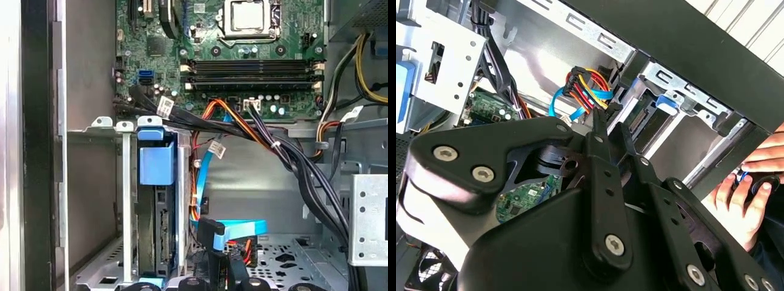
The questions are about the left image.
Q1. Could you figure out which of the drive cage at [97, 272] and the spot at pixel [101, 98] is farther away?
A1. Probably the spot at pixel [101, 98].

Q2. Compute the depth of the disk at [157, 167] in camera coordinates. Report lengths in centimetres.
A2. 20 centimetres.

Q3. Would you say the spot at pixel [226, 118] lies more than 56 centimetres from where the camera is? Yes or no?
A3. No.

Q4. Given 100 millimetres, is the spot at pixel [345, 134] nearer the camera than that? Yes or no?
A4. No.

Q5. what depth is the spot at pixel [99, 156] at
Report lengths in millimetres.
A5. That's 301 millimetres.

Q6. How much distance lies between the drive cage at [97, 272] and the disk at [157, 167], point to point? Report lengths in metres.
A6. I get 0.10 metres.

